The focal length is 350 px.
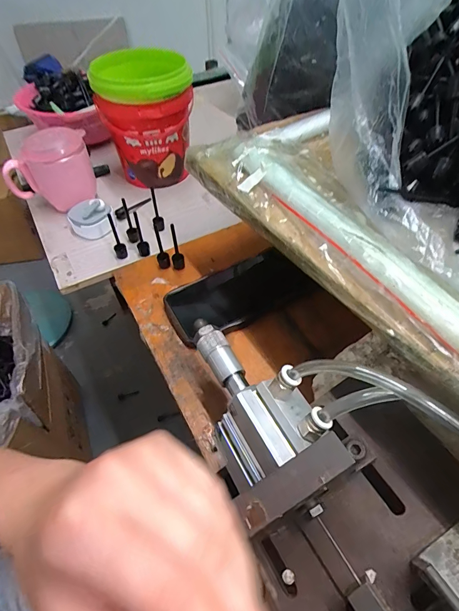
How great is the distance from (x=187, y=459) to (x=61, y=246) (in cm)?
40.4

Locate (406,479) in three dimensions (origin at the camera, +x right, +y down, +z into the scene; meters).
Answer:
(0.117, 0.115, 0.235)

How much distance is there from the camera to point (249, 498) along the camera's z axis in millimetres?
191

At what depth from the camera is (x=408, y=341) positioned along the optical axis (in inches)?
7.90

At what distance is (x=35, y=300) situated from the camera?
1317 mm

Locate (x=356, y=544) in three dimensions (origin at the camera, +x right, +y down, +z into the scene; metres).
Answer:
(0.080, 0.151, 0.224)

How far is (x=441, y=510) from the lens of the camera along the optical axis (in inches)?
8.75

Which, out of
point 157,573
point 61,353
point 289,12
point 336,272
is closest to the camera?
point 157,573

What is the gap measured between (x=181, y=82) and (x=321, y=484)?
480 mm

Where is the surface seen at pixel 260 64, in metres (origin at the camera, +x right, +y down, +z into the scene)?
(0.037, -0.287, 0.421)

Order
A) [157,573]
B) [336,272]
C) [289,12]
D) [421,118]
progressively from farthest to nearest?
[289,12]
[421,118]
[336,272]
[157,573]

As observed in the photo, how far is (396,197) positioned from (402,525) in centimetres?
21.5

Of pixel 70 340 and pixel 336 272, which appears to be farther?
pixel 70 340

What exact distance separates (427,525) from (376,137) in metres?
0.26

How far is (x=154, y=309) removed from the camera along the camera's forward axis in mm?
398

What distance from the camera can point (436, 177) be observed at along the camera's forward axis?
264 millimetres

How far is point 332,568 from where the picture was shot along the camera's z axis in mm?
222

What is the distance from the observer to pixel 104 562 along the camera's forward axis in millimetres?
117

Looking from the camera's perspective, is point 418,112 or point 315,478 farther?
point 418,112

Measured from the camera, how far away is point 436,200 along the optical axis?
0.27 meters

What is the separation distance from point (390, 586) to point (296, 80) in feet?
1.50

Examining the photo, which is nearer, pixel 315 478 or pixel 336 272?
pixel 315 478

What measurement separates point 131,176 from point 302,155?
32.2cm
